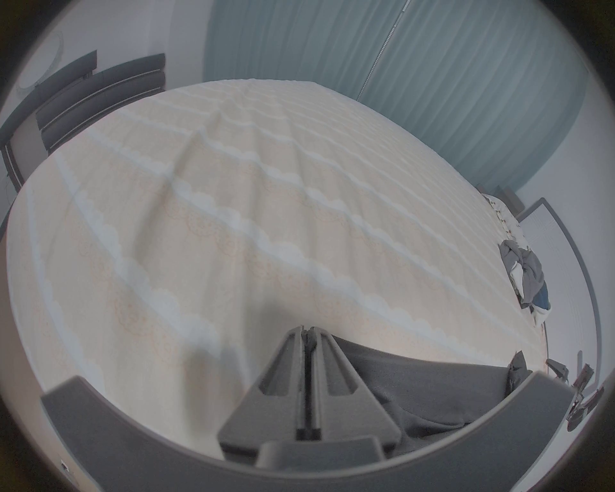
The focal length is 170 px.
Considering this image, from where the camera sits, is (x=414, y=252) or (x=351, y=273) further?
(x=414, y=252)

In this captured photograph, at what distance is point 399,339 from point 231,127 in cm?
31.6

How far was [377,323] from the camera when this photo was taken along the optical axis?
0.115 metres

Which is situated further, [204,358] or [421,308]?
[421,308]

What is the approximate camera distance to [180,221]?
106 mm

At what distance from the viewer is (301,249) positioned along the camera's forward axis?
12.8 cm

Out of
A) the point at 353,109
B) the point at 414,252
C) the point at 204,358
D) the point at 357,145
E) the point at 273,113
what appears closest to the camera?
the point at 204,358

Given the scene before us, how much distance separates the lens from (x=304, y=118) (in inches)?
11.44

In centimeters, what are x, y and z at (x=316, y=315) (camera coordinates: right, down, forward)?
(0.7, 4.6, 10.6)

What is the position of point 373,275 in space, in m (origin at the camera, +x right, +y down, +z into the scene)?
(0.059, 0.025, 0.138)

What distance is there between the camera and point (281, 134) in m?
0.214

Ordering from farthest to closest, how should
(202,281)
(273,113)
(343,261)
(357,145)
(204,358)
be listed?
(357,145) > (273,113) > (343,261) > (202,281) > (204,358)

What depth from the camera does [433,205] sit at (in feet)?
0.888

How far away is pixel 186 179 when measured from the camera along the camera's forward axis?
0.125 meters

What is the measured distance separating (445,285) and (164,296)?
0.269 metres

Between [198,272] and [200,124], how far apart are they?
0.223 metres

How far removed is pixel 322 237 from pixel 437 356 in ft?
0.521

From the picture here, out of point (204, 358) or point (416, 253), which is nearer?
point (204, 358)

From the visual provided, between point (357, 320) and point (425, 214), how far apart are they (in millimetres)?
227

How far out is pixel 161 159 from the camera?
0.128m

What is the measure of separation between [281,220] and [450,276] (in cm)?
22.6

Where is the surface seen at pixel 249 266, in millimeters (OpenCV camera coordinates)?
(-39, 13, 109)

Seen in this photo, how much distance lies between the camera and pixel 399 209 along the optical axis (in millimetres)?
211
